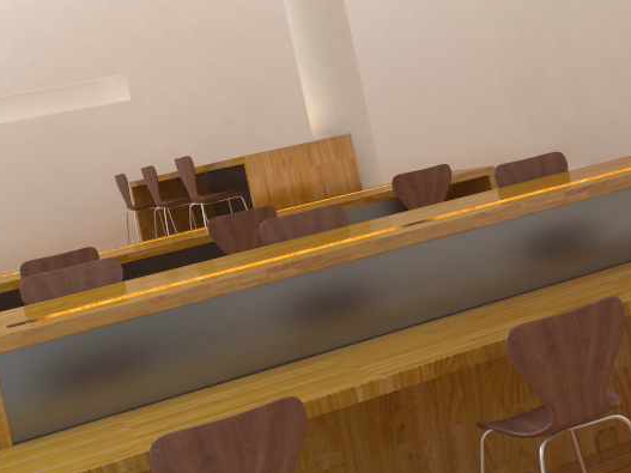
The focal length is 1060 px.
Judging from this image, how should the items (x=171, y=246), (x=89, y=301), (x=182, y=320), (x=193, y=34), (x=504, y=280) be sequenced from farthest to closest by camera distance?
(x=193, y=34) > (x=171, y=246) > (x=504, y=280) > (x=89, y=301) > (x=182, y=320)

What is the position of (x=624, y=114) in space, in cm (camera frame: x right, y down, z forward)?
(209, -83, 718)

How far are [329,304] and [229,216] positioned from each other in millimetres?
2136

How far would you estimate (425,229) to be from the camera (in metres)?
3.59

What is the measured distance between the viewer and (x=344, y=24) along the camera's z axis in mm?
7468

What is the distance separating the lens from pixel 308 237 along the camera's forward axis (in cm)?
415

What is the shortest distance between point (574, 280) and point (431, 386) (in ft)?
2.19

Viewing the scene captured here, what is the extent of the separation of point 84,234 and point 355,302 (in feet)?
22.4

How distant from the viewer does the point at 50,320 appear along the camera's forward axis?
10.4 ft

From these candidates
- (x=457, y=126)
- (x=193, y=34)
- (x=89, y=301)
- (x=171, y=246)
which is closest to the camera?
(x=89, y=301)

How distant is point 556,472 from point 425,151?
623cm

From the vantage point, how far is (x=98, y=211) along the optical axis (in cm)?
998

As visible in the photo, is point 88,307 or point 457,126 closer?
point 88,307

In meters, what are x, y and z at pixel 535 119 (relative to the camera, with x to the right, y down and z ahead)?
(1.68, -0.90, 8.09)

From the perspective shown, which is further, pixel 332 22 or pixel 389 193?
pixel 332 22

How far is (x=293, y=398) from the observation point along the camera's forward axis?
2555 millimetres

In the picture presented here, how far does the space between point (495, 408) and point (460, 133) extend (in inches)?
224

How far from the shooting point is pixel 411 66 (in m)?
9.60

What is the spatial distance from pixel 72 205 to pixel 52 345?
6958 millimetres

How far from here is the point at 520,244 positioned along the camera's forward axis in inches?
148

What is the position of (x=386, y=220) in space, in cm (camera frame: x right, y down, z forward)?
(28, -6, 416)

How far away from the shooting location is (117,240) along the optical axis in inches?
396
